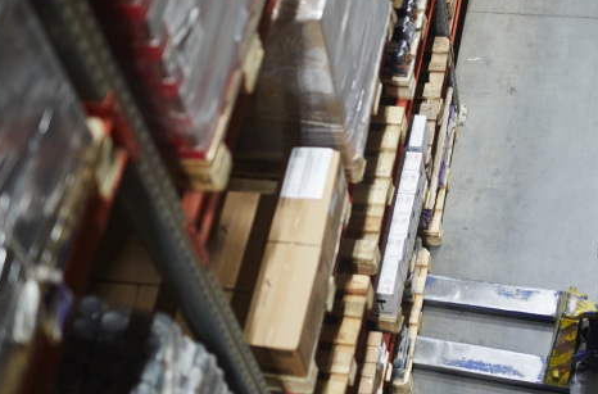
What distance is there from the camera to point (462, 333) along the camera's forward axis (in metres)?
6.76

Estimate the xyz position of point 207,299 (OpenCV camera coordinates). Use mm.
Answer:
(-311, 350, 3080)

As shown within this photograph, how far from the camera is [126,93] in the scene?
8.13 ft

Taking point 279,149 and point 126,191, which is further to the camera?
point 279,149

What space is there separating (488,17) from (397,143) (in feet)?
11.2

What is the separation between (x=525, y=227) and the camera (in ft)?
23.3

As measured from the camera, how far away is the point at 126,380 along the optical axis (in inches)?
110

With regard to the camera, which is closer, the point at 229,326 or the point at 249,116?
the point at 229,326

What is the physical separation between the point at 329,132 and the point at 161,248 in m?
1.67

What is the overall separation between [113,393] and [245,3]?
1.41m

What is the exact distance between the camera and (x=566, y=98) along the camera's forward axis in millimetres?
7746

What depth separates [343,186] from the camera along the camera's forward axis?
14.3 ft

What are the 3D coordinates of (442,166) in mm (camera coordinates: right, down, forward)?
(1145, -247, 7107)

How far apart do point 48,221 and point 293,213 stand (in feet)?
6.66

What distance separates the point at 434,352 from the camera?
6567 mm

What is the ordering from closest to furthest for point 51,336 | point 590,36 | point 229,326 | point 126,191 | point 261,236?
point 51,336 → point 126,191 → point 229,326 → point 261,236 → point 590,36

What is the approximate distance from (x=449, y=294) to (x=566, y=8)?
10.7 ft

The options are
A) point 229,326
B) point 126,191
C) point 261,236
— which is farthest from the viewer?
point 261,236

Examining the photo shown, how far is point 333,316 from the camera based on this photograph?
16.9 ft

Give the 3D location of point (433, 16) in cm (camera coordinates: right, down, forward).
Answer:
(108, -145, 714)

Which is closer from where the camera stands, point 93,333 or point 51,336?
point 51,336

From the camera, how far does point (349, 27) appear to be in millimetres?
4161

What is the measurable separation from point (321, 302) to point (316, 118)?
88 centimetres
